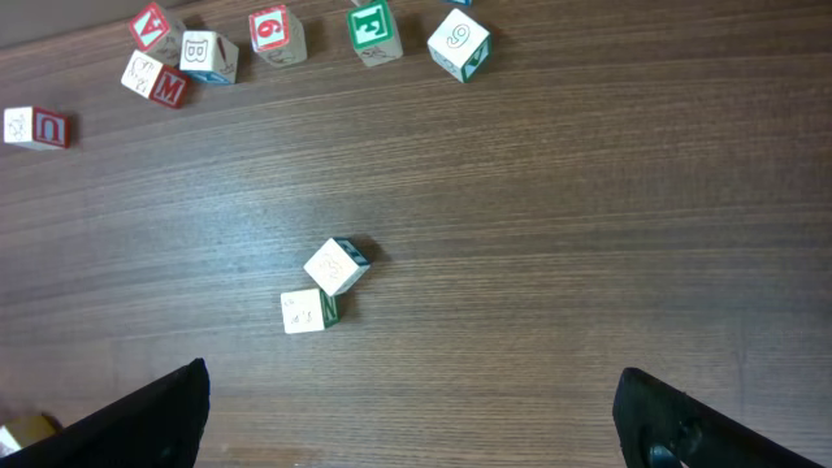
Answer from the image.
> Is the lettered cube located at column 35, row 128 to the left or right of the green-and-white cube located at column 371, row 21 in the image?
left
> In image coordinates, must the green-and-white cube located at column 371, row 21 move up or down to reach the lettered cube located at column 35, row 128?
down
